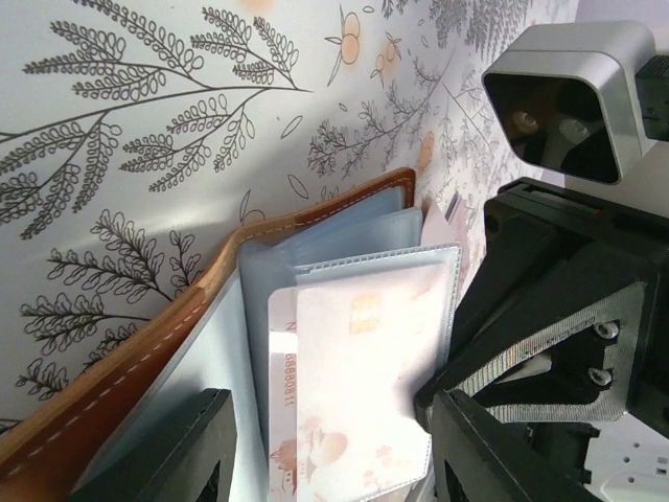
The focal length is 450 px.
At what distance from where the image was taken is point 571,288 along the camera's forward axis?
13.9 centimetres

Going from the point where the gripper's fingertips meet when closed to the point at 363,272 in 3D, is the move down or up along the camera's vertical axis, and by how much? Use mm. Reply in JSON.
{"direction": "up", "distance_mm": 29}

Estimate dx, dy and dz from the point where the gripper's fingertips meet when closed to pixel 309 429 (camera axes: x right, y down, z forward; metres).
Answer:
(-0.007, 0.017, 0.034)

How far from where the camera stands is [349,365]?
126mm

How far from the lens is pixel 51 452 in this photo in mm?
80

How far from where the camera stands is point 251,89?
110mm

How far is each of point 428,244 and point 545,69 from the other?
13.2cm

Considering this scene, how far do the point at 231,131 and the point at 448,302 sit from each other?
3.06 inches

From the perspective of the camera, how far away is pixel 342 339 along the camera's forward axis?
0.398ft

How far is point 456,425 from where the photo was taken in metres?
0.088

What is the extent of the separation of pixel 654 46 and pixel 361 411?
0.128 m

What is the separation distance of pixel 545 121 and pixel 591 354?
7.8 centimetres

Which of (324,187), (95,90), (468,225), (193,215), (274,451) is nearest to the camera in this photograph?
(95,90)

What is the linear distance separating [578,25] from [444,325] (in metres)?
0.096

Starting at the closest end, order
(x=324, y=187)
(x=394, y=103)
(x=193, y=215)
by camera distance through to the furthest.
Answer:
(x=193, y=215), (x=324, y=187), (x=394, y=103)

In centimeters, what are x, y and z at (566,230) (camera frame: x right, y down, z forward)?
(8.1, -0.7, 16.0)

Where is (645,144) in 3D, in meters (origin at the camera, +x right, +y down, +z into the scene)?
(0.092, -0.031, 0.133)

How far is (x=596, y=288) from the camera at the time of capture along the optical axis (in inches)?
5.35

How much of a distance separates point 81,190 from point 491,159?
32.6cm

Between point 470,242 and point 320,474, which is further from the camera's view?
point 470,242

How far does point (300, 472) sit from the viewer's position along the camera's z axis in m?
0.134

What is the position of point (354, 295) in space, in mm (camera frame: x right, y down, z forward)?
(5, 11, 117)

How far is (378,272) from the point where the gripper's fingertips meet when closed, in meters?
0.038

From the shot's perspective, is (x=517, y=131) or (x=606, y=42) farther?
(x=517, y=131)

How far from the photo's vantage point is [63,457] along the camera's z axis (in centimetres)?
8.1

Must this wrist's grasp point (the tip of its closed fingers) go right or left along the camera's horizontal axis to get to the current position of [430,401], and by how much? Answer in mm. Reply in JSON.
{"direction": "right", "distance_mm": 29}

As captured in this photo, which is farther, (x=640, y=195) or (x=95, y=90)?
(x=640, y=195)
